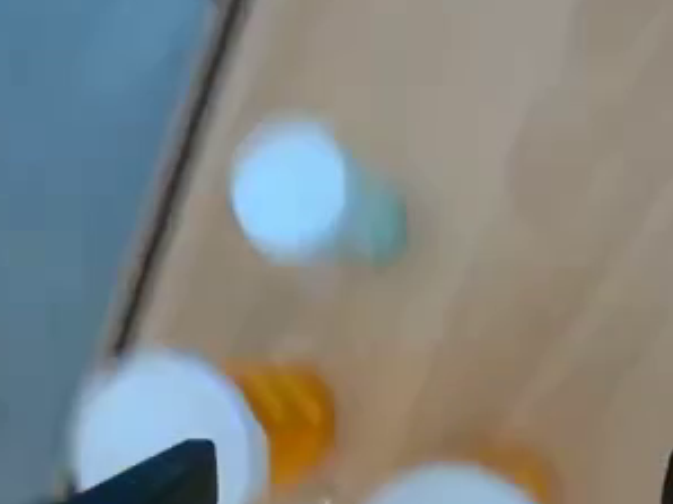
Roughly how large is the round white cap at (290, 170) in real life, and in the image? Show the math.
Actual size ≈ 3.0 cm
Edge pixels: (290, 120), (290, 261)
Size in the image = 261 − 120 = 141 px
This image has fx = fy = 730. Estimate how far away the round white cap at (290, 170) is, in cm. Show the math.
Distance = focal length × actual size / size in the image = 730 × 3.0 / 141 = 15.5 cm
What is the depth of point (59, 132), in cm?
95.4
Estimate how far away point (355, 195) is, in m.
0.16
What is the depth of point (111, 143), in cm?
92.5
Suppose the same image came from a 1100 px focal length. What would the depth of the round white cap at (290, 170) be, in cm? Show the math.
Distance = focal length × actual size / size in the image = 1100 × 3.0 / 141 = 23.4 cm
